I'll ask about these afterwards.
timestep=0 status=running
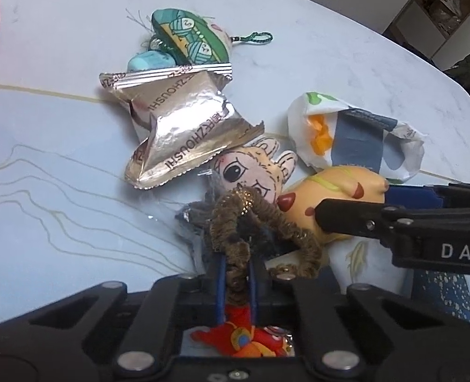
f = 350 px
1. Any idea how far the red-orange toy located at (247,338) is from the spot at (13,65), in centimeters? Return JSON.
{"estimate_cm": 24.9}
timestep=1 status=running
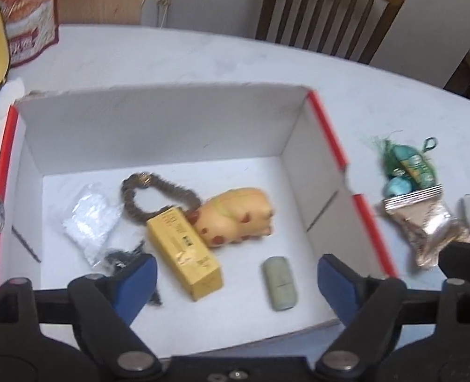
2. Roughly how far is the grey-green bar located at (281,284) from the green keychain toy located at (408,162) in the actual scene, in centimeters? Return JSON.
{"estimate_cm": 22.7}
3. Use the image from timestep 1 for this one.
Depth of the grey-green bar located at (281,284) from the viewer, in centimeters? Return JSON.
{"estimate_cm": 30.1}
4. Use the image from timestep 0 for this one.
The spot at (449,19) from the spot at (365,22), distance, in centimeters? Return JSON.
{"estimate_cm": 159.6}
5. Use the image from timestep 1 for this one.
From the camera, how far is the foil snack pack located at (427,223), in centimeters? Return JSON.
{"estimate_cm": 34.9}
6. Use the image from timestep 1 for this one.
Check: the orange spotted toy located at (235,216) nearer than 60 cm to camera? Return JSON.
{"estimate": true}
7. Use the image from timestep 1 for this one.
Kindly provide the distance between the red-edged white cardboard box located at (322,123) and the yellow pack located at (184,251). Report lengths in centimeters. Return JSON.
{"estimate_cm": 16.3}
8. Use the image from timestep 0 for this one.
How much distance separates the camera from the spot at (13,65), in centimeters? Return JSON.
{"estimate_cm": 21.4}
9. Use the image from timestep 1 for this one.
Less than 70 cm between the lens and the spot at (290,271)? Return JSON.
{"estimate": true}
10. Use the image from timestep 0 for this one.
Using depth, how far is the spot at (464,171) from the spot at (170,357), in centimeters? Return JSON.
{"estimate_cm": 45.9}
